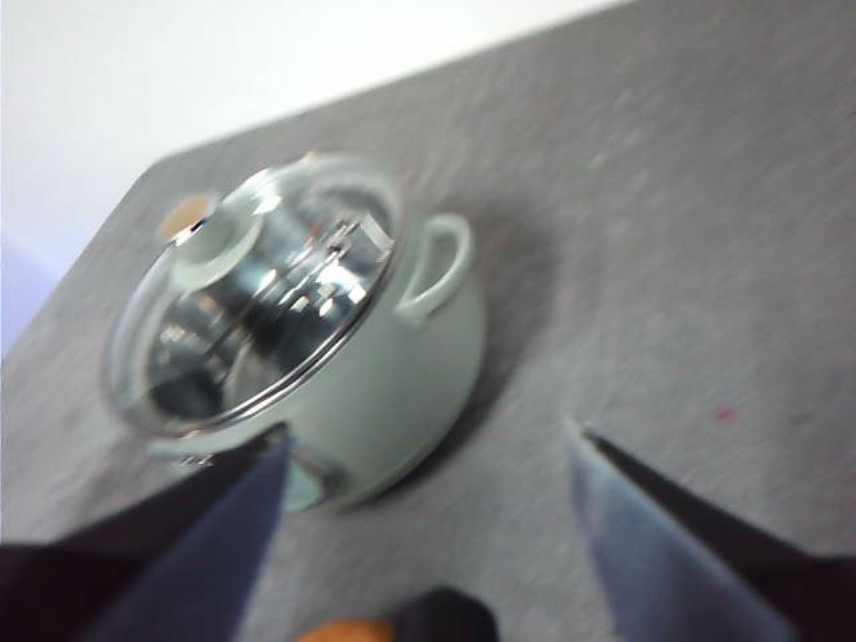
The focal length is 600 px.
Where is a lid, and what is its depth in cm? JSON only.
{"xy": [265, 273], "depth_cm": 47.9}
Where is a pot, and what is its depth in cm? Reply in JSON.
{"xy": [304, 301], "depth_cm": 49.7}
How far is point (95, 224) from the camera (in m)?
1.25
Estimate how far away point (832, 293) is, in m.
0.35
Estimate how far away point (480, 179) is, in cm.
58.2
